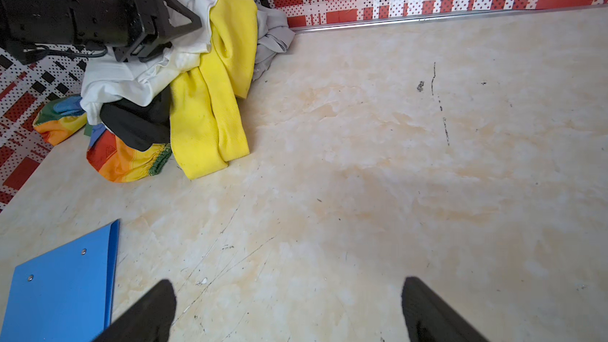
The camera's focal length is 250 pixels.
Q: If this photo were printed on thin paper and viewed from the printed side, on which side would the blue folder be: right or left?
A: left
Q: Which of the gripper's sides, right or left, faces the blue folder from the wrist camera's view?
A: left
